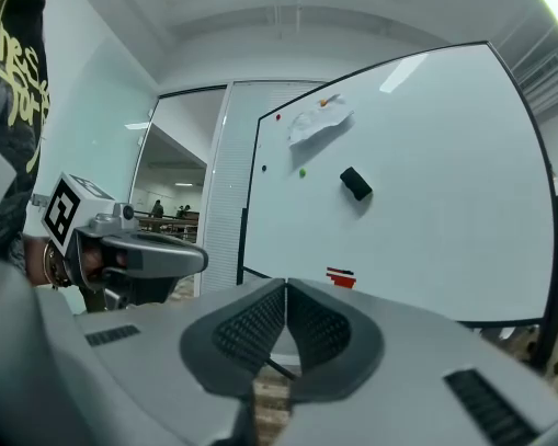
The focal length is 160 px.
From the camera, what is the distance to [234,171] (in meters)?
1.166

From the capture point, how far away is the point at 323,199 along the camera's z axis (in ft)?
1.799

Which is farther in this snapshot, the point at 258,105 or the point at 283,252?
the point at 258,105

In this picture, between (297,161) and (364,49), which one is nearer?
(297,161)

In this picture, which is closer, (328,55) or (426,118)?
(426,118)

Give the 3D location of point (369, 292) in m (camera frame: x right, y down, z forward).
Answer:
(0.245, 0.197, 0.412)

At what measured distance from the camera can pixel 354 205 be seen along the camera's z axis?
46.9 centimetres

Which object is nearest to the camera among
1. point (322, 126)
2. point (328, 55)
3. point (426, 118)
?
point (426, 118)

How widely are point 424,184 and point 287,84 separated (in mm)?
1484

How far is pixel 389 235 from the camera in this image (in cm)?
39.1

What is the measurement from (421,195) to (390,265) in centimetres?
19.8

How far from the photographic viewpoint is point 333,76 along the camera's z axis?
1.178 m

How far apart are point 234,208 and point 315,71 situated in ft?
4.995

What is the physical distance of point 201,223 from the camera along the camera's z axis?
1.147 m

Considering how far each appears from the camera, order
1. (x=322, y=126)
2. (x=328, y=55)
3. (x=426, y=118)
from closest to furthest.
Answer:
(x=426, y=118) → (x=322, y=126) → (x=328, y=55)

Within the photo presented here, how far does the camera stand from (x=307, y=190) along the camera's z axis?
0.602m

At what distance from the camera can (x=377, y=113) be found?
1.370ft

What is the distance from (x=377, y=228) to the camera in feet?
1.366

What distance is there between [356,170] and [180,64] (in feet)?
8.058

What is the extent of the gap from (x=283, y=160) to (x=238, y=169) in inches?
22.26

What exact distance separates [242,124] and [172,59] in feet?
5.614

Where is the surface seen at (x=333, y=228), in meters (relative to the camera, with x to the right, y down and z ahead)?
(0.174, 0.020, 0.514)

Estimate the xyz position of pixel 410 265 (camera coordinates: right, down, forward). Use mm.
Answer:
(323, 118, 347)
